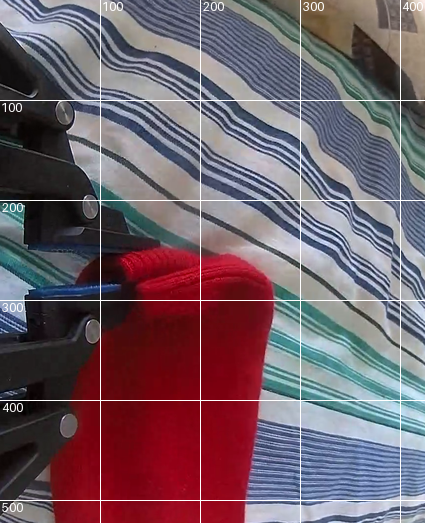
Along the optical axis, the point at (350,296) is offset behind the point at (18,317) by 5.8cm.
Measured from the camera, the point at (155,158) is 11.4cm away.
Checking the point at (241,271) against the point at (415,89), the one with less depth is the point at (241,271).
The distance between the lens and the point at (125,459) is 9.1cm.
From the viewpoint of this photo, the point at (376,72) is 16.9cm away.
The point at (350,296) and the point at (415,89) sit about 15.8cm from each other.
